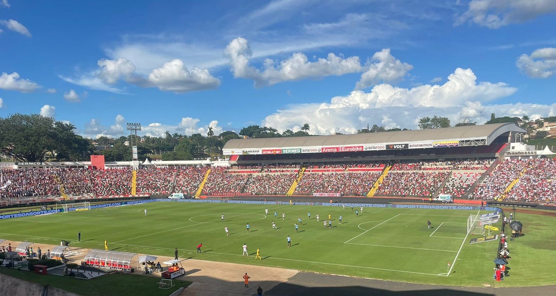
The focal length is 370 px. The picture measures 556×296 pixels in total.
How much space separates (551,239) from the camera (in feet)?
132

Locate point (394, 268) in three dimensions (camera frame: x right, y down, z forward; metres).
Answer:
(9.92, 10.26, 32.00)

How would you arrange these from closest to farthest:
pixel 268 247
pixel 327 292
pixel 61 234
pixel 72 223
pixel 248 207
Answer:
pixel 327 292 < pixel 268 247 < pixel 61 234 < pixel 72 223 < pixel 248 207

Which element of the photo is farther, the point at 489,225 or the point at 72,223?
the point at 72,223

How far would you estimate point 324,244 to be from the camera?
136ft

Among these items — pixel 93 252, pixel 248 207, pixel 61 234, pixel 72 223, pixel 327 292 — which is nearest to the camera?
pixel 327 292

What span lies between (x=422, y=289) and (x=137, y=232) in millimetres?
38654

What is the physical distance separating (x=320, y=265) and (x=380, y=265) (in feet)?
17.4

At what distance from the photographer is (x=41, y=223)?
6203 cm

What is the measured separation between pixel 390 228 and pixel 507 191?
109ft

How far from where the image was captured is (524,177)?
69750mm

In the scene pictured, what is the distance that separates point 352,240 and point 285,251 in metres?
8.69

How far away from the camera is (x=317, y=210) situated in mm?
67938

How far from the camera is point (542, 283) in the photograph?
27.2 metres

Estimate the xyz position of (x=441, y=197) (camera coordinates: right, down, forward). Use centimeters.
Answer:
(3105, 944, 7100)

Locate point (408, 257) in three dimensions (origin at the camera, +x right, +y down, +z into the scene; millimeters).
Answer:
(12228, 10226, 35031)

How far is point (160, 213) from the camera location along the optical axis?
7019 centimetres

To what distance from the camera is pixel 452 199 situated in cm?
7075

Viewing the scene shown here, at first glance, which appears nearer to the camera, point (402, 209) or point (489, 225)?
point (489, 225)

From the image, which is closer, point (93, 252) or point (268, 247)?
point (93, 252)

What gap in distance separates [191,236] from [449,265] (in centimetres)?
3022

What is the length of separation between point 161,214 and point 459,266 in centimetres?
5202

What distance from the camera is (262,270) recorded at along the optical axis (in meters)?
32.6
